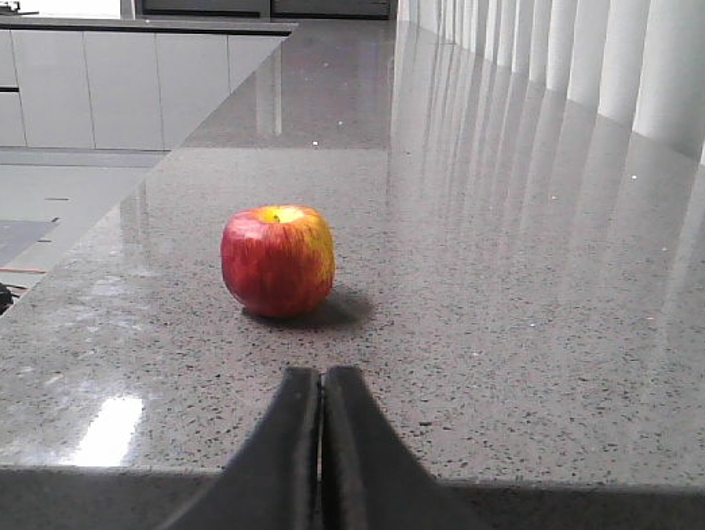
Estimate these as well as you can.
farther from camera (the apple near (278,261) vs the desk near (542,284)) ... The desk
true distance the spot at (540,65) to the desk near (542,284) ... 118.7cm
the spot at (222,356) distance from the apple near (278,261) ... 6.3cm
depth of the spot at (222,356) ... 37.6cm
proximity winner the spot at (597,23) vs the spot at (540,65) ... The spot at (597,23)
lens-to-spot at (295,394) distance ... 10.8cm
